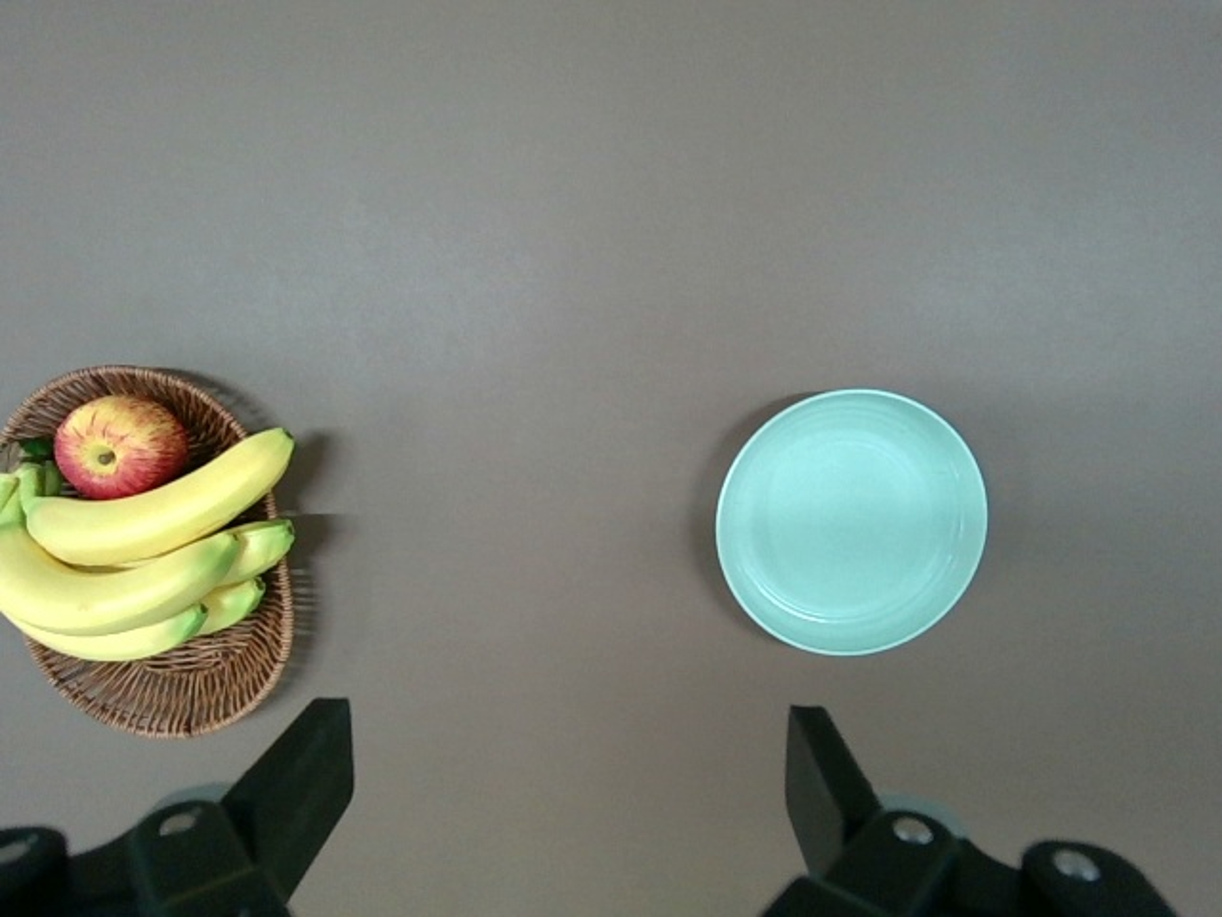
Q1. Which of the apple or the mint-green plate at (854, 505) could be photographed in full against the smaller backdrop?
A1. the apple

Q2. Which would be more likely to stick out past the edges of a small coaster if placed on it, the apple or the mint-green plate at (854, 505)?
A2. the mint-green plate

